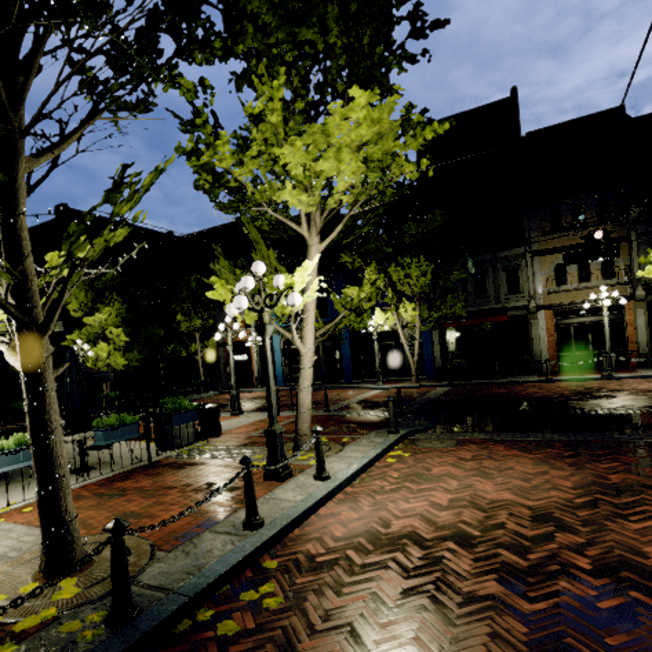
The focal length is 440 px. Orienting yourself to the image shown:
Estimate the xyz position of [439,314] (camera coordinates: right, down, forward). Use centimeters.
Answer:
(569, -47, 2326)

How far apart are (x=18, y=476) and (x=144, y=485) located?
3.65 m

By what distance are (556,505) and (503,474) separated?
1.41 meters

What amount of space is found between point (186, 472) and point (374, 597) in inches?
214

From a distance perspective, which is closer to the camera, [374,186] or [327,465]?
[327,465]

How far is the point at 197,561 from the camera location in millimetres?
4374

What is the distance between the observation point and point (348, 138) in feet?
25.0

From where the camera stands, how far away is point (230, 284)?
346 inches

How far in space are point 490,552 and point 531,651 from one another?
4.96 feet

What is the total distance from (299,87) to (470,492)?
7435 mm

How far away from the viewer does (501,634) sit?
3255 millimetres

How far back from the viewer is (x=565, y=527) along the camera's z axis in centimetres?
507

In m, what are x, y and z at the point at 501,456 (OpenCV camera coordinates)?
(3.17, 2.43, 8.21)

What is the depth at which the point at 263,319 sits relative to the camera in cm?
739

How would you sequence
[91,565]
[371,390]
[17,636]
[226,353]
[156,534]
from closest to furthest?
1. [17,636]
2. [91,565]
3. [156,534]
4. [371,390]
5. [226,353]

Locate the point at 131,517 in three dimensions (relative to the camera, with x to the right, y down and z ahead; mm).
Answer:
(-2778, 2741, 5895)

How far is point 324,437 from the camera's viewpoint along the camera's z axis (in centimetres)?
1049

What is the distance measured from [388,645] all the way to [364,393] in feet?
59.7

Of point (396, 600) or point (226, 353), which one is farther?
point (226, 353)

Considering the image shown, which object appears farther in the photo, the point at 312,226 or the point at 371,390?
the point at 371,390

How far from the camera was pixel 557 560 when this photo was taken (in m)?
4.33

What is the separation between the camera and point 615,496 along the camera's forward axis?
5.90m

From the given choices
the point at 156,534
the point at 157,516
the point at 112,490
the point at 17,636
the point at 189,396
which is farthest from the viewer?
the point at 189,396
